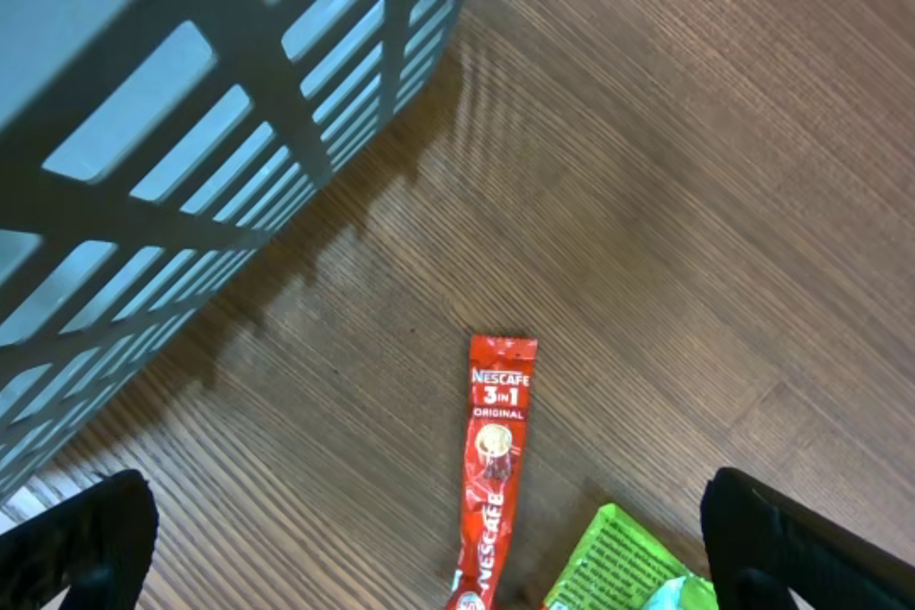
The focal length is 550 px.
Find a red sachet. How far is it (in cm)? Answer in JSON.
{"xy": [504, 356], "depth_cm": 28.6}
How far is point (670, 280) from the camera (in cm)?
29.6
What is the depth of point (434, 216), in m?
0.290
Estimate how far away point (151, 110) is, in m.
0.095
